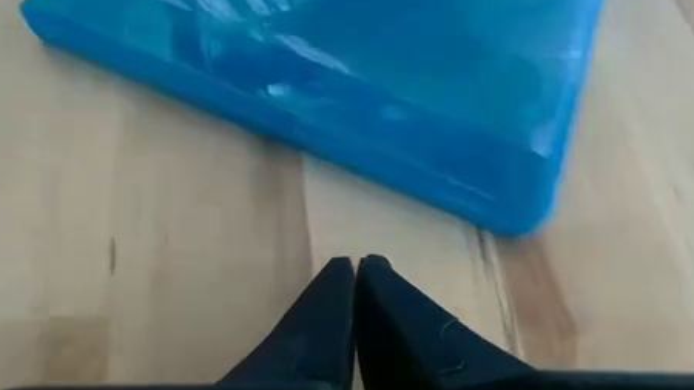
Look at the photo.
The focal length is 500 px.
### Check whether the distance from the camera to the spot at (11, 14) exceeds 20 centimeters. Write 1 for yes and 0 for no.
0

### Check which of the spot at (74, 74) and the spot at (276, 338) is farther from the camera.
The spot at (74, 74) lies farther out.

### In the actual world, the spot at (74, 74) is how far from the spot at (674, 45) in centimetres? Round it.
~16 centimeters

### Next: the spot at (51, 6) or the spot at (674, 45), which is closer to the camera?
The spot at (51, 6) is nearer the lens.

